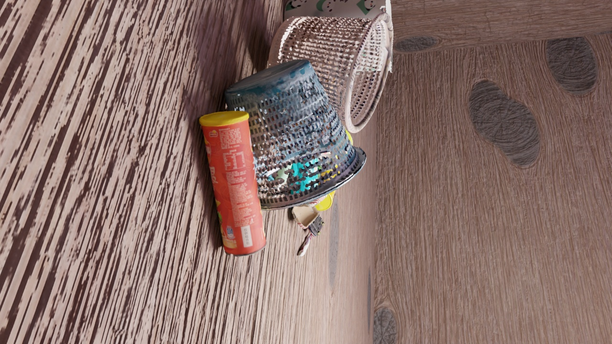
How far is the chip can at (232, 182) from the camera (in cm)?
66.7
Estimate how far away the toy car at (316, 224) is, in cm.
122.2
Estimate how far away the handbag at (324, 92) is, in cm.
105.8
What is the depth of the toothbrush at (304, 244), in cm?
119.7
